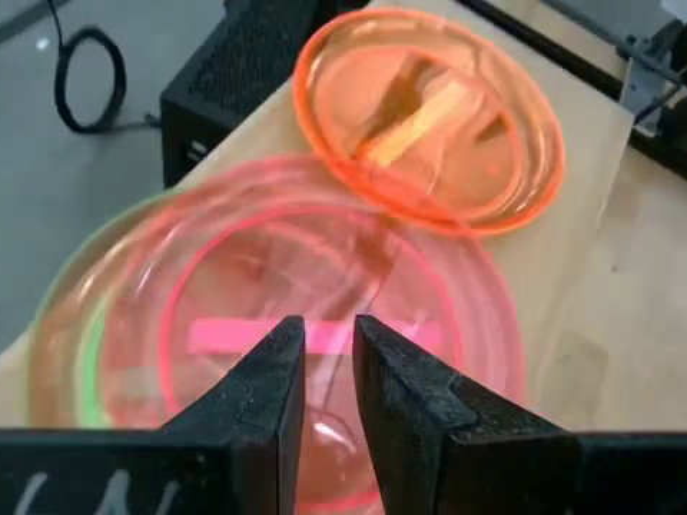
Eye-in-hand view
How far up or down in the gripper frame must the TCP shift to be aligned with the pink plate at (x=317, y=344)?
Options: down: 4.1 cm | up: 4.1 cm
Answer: down: 4.1 cm
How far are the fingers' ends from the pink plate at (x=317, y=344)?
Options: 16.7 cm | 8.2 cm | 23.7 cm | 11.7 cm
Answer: 8.2 cm
